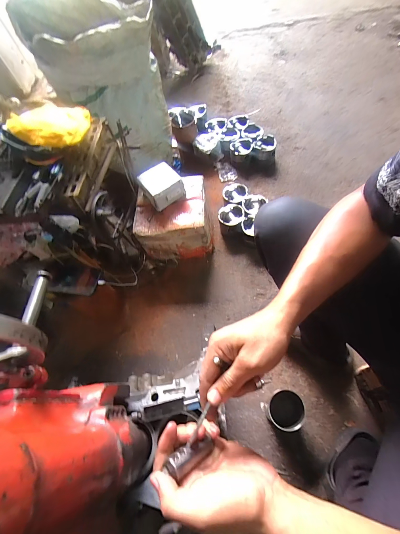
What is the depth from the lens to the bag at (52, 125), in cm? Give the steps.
Opposite edges: (6, 119), (88, 130)
True size across the line of sight ≈ 20.6 cm
Size in the image = sqrt((88 - 6)^2 + (130 - 119)^2) = 83 px
Focal length ≈ 250 px
Distance = focal length * true size / size in the image = 250 * 20.6 / 83 = 62.0 cm
